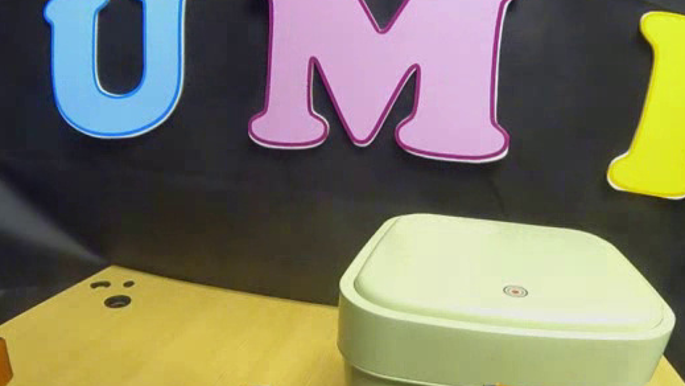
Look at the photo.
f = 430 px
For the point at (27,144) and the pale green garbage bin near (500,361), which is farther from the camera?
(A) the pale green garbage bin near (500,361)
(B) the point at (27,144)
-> B
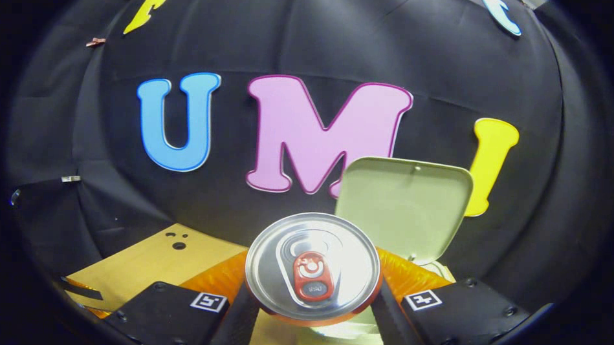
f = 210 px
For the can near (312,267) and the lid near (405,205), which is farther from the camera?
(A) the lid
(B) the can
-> A
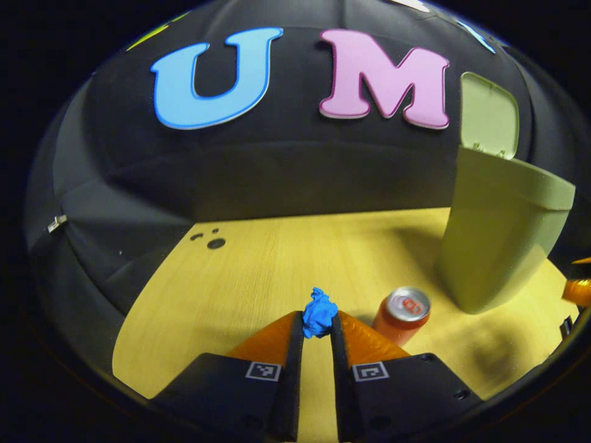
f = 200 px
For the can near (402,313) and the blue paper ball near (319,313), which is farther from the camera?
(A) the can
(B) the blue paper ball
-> A
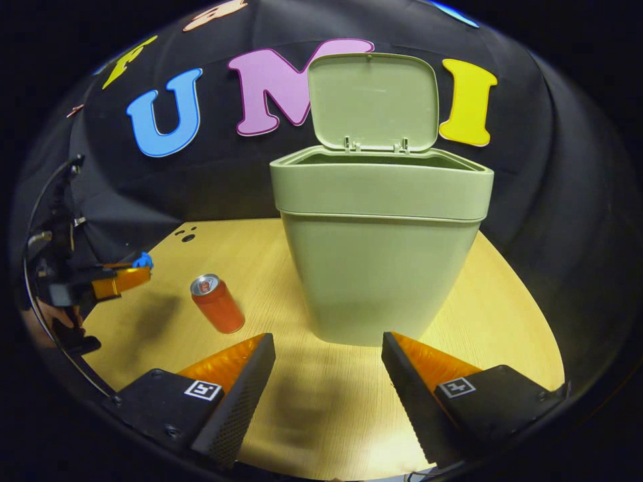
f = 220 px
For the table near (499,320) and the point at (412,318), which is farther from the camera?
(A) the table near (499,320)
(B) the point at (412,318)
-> A
